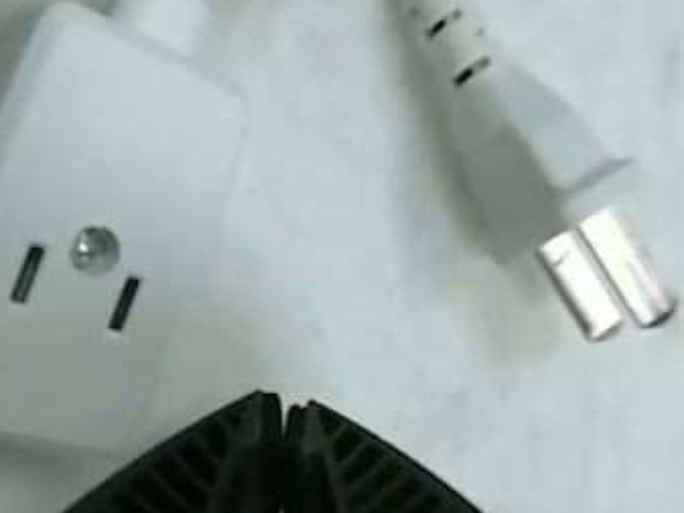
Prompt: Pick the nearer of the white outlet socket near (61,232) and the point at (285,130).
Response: white outlet socket near (61,232)

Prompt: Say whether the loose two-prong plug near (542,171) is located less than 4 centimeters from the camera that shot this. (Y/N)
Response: N

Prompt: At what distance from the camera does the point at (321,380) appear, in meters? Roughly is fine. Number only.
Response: 0.13

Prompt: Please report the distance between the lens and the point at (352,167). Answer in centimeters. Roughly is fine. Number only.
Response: 13

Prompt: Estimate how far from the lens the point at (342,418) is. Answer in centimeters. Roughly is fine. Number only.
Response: 12

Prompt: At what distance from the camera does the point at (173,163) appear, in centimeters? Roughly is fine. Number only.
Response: 11

